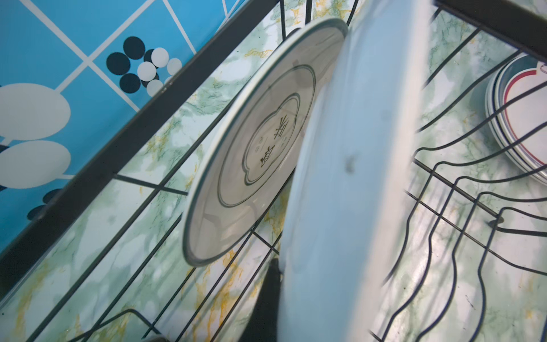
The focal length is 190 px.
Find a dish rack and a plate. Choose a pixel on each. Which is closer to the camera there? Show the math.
Dish rack: at (473, 228), depth ≈ 22.6 cm
Plate: at (248, 165), depth ≈ 12.3 cm
Compare the depths: 12.3 < 22.6
Closer to the camera: plate
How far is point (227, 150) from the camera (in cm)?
8.9
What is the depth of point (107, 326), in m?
0.199
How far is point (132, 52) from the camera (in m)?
0.232
